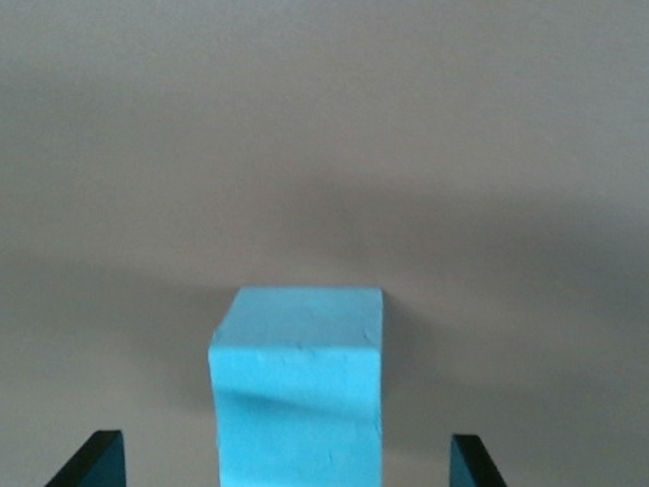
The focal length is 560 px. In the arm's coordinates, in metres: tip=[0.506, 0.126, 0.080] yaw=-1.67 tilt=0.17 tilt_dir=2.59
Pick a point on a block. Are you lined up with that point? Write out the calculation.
Block: at (294, 355)
Where the gripper would land: (300, 405)
Gap right in the image ≈ -0.002 m
Gap up in the image ≈ 0.018 m
Image right, in the arm's axes = (cos(yaw), sin(yaw)) = (cos(-1.67), sin(-1.67)) = (-0.099, -0.995)
Image up, in the arm's axes = (-sin(yaw), cos(yaw)) = (0.995, -0.099)
Move = gap right × image right + gap up × image up = -0.002 × (-0.099, -0.995) + 0.018 × (0.995, -0.099) = (0.018, 0.000) m
New position = tip + move = (0.506, 0.126) + (0.018, 0.000) = (0.524, 0.126) m
Distance to move = √(0.018² + 0.000²) = 0.018 m
Lined up (within 0.02 m)? 0.018 < 0.02, so yes
